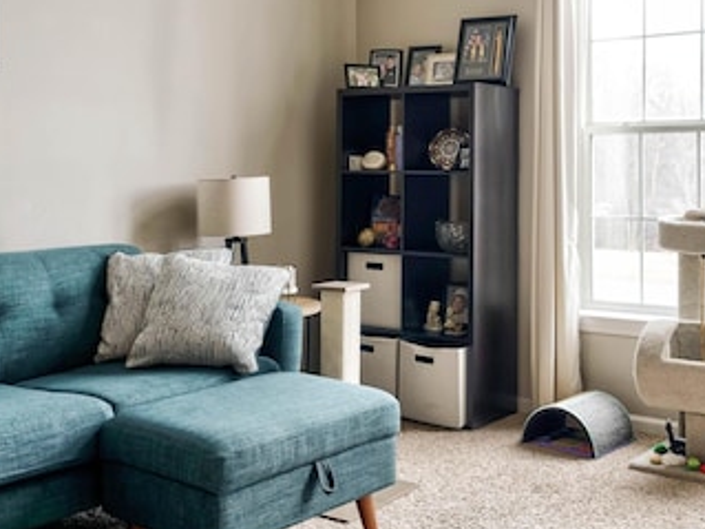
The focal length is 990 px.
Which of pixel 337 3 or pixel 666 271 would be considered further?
pixel 337 3

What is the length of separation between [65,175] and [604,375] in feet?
7.70

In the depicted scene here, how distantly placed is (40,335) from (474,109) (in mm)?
1901

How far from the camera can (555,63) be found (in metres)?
4.16

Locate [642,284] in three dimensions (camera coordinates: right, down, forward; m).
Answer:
(1.27, 0.09, 4.23)

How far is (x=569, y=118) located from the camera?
13.7ft

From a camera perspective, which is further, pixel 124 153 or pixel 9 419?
pixel 124 153

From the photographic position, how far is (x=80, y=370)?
3351 millimetres

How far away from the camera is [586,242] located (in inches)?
172

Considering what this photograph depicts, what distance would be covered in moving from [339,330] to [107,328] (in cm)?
84

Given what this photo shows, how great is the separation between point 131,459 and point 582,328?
7.37 feet

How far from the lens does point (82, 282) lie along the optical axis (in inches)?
139

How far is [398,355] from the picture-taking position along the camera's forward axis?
4405 millimetres

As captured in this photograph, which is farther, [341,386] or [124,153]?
[124,153]

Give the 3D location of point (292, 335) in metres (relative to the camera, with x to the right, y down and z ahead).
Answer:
(-0.20, 0.24, 3.44)

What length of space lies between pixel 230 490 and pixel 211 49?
2.37m

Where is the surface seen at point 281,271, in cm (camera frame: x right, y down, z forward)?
(-24, 2, 353)

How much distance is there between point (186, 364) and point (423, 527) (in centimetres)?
94

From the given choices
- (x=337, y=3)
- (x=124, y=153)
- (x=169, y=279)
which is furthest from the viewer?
(x=337, y=3)

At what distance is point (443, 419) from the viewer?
4249mm

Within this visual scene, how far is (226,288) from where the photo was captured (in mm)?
3383

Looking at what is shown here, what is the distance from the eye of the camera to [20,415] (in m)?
2.76

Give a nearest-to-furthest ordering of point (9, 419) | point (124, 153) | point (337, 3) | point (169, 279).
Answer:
point (9, 419) → point (169, 279) → point (124, 153) → point (337, 3)
